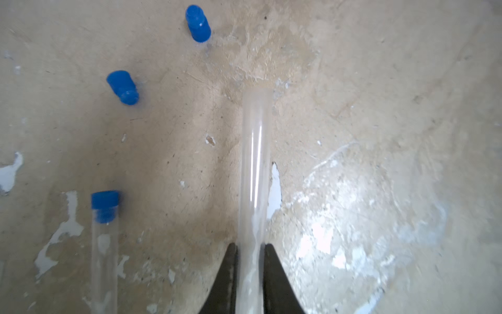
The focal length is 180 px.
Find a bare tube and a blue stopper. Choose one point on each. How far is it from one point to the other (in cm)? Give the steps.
Bare tube: pixel (257, 99), depth: about 13.9 cm
Blue stopper: pixel (119, 80), depth: about 13.0 cm
Offset across the image: about 10.3 cm
Depth offset = 13.9 - 13.0 = 0.9 cm
Distance = sqrt(offset across the image^2 + depth offset^2) = sqrt(10.3^2 + 0.9^2) = 10.3 cm
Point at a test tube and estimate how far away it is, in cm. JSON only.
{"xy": [103, 200], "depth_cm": 12.6}
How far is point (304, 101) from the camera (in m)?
0.138
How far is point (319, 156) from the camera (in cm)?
13.5
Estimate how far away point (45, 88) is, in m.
0.147
